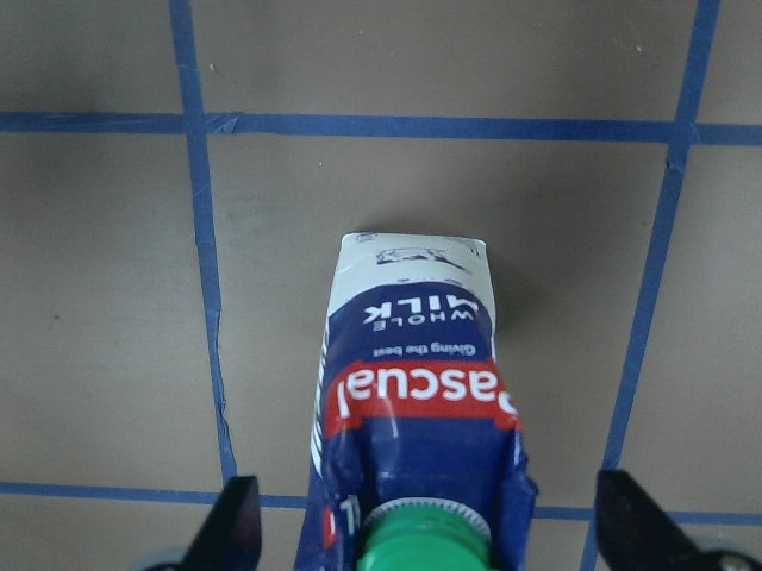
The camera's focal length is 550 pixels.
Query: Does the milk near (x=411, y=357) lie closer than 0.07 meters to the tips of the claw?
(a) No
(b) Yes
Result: b
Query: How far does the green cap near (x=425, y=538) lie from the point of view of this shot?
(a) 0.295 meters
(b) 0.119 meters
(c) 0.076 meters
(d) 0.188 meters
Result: b
